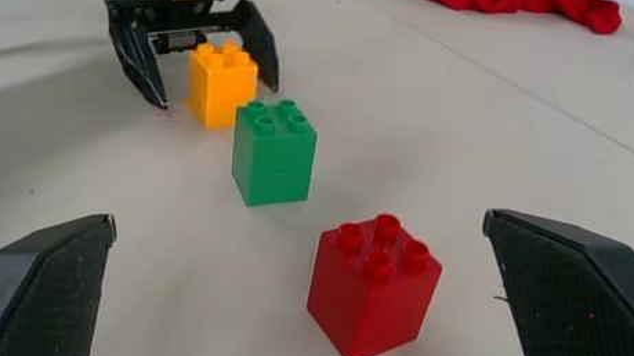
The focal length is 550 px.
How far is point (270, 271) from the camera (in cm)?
22.9
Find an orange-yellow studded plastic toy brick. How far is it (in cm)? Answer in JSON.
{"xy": [223, 86], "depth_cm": 31.1}
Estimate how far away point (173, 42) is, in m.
0.37
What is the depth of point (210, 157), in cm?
29.7
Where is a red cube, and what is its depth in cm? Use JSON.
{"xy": [376, 275], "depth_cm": 17.7}
